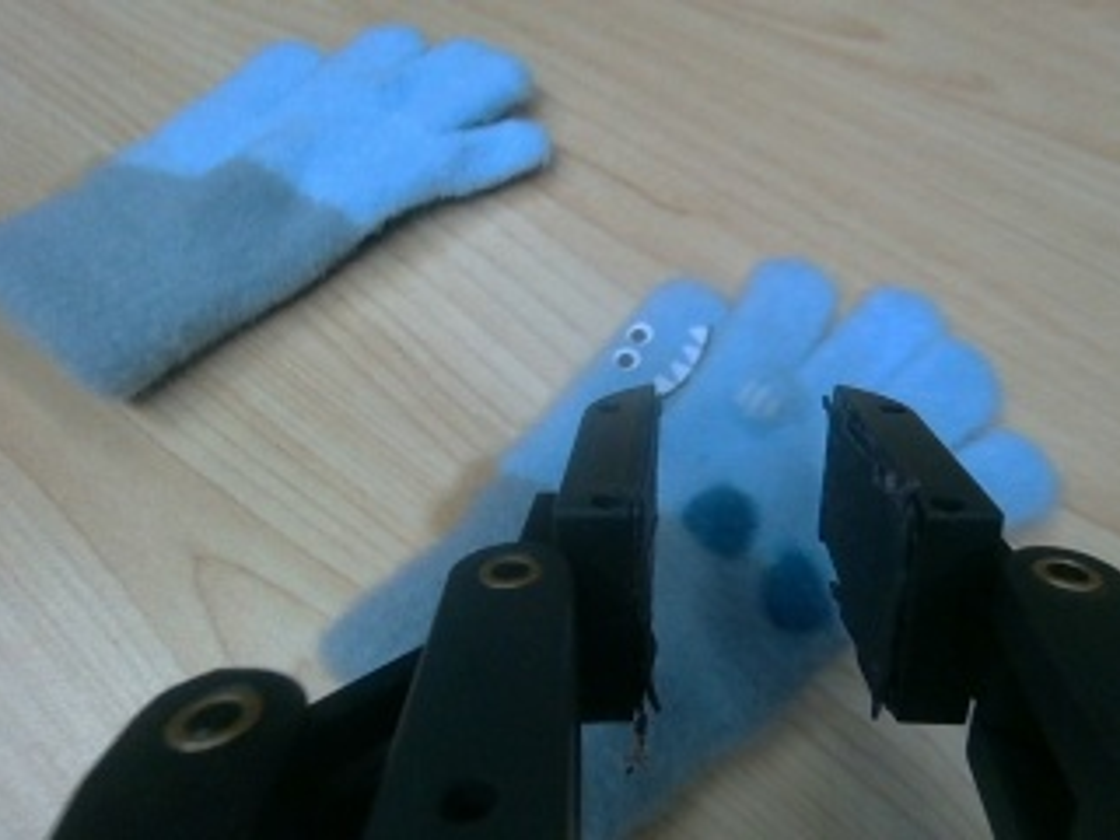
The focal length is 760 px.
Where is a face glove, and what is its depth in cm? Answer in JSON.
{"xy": [750, 509], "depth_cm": 14.6}
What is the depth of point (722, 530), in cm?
14.3
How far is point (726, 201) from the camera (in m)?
0.193
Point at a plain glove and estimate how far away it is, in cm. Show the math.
Pixel: (243, 194)
Opposite edges: (19, 325), (496, 53)
Size in pixels = √((496 - 19)² + (325 - 53)²) = 549 px
Actual size ≈ 12.5 cm
Distance = focal length · actual size / size in pixels = 760 · 12.5 / 549 = 17.3 cm
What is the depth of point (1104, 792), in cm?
4.9
